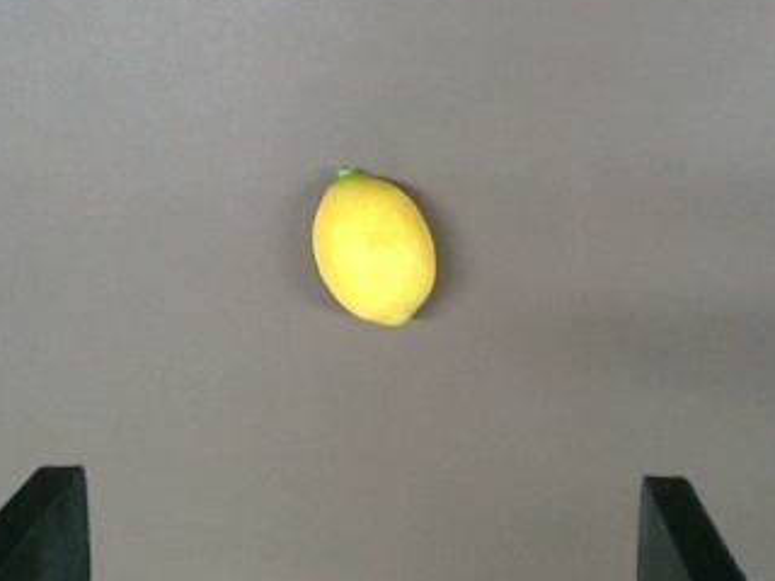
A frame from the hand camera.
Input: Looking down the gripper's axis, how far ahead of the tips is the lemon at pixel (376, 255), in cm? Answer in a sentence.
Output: Counting only the direction the gripper points, the lemon at pixel (376, 255) is ahead of the jaw tips by 35.8 cm.
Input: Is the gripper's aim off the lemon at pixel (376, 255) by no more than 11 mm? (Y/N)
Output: N
